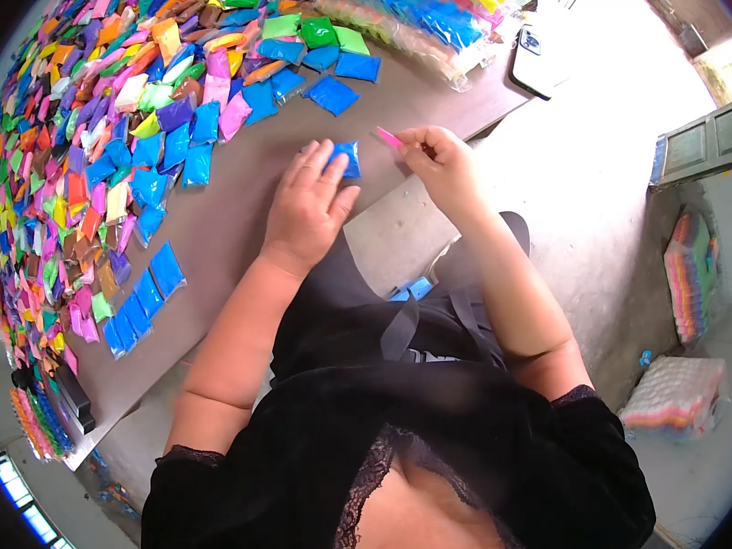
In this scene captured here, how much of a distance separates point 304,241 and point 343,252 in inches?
10.14

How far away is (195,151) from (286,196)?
0.19 meters

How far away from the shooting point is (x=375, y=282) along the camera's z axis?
0.98 metres

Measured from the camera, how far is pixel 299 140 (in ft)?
1.11

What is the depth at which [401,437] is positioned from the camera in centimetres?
18.2

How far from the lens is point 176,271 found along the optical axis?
34.1cm

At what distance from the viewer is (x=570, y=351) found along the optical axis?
0.830ft

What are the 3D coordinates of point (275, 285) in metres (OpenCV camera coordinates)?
(-0.100, 0.012, 0.301)

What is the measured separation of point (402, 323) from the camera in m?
0.33

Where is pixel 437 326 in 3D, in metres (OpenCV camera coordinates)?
(0.097, 0.072, 0.371)

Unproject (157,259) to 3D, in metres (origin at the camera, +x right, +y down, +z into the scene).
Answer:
(-0.322, -0.020, 0.346)

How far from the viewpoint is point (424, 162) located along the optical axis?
0.28 metres

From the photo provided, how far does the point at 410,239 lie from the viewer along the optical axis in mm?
1006

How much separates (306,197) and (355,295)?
0.21 metres

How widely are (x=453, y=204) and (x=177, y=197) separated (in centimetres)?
38.9

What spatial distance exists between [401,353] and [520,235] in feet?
1.25

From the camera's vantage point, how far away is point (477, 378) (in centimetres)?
27.4
